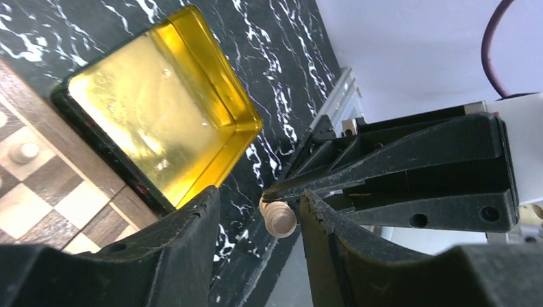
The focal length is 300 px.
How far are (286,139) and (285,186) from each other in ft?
1.184

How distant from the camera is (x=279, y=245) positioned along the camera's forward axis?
19.55 inches

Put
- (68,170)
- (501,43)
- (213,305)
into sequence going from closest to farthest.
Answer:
(68,170)
(213,305)
(501,43)

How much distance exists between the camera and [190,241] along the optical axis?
0.083 m

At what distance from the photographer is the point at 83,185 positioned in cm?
24.5

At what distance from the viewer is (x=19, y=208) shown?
0.690ft

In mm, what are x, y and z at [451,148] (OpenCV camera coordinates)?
(92, -3, 153)

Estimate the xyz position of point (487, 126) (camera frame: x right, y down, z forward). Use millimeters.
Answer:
(105, -13, 145)

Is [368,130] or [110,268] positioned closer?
[110,268]

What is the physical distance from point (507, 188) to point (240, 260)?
0.350 metres

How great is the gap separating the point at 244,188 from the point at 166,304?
375mm

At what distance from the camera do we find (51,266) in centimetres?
3.3

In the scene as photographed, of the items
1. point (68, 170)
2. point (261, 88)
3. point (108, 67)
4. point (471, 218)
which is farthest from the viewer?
point (261, 88)

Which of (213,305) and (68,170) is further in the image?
(213,305)

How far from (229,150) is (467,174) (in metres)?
0.279

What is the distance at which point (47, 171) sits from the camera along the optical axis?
225mm

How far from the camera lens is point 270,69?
1.643ft

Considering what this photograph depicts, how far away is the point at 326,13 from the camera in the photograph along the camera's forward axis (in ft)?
2.162

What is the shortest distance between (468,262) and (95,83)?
317 mm

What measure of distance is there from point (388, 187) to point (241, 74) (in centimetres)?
31.6

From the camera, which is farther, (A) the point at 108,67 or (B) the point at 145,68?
(B) the point at 145,68

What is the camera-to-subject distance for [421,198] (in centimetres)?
16.2

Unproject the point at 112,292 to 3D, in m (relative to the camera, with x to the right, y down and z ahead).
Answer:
(-0.026, 0.023, 0.047)
